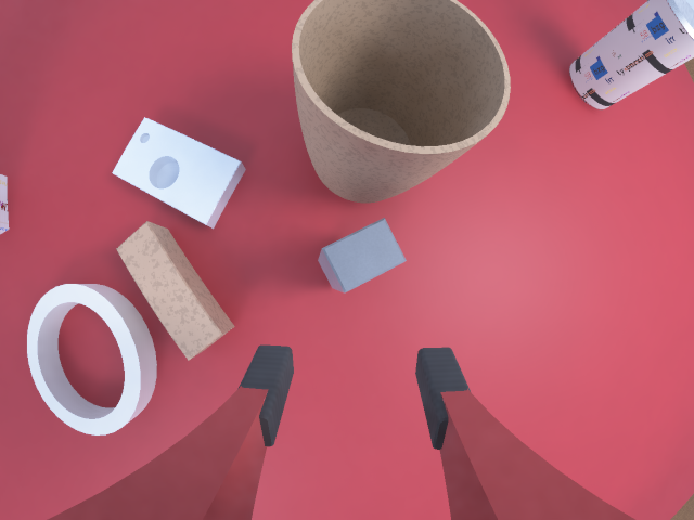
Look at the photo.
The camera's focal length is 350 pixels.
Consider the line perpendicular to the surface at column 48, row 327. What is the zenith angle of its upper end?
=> 90 degrees
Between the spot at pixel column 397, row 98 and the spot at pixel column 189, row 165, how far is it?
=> 0.132 m
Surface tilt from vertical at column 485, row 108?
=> 1 degree
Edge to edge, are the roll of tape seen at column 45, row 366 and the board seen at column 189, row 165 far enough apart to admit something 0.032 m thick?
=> yes
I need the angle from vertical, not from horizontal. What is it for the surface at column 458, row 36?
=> 1 degree
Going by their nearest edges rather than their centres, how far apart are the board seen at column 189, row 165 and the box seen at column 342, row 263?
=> 0.066 m
